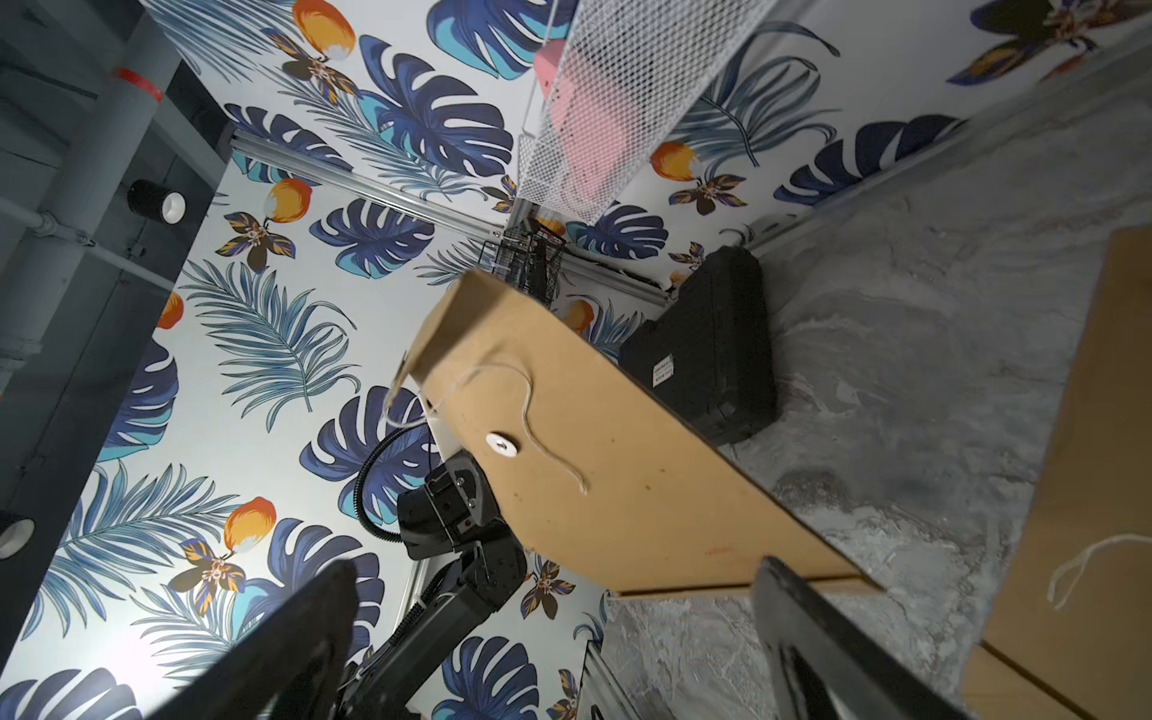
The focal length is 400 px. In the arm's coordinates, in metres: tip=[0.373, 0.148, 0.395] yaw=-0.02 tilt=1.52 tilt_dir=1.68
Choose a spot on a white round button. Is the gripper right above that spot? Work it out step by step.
White round button: at (501, 443)
Spot straight below the gripper: right of the image
Gap right in the image ≈ -0.159 m
Gap up in the image ≈ 0.186 m
Image right, in the arm's axes = (cos(yaw), sin(yaw)) = (cos(-0.02), sin(-0.02)) = (1.000, -0.020)
Image up, in the arm's axes = (-sin(yaw), cos(yaw)) = (0.020, 1.000)
Move = gap right × image right + gap up × image up = -0.159 × (1.000, -0.020) + 0.186 × (0.020, 1.000) = (-0.155, 0.189) m
New position = tip + move = (0.373, 0.148) + (-0.155, 0.189) = (0.218, 0.337) m
Length of the move = √((-0.155)² + 0.189²) = 0.244 m
Lined up (within 0.02 m)? 0.244 ≥ 0.02, so no
